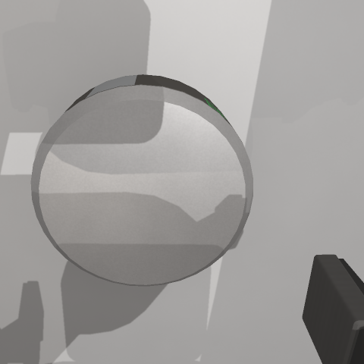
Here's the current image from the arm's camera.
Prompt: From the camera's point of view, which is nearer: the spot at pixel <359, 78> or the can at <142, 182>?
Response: The can at <142, 182>

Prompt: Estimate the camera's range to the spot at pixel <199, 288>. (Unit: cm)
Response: 20 cm

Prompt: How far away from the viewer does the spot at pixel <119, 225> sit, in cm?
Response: 14 cm

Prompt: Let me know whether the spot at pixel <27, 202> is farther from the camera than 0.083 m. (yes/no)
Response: Yes

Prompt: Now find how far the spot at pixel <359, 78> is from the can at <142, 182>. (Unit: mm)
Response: 104 mm

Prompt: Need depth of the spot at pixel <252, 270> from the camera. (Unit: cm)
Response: 20 cm

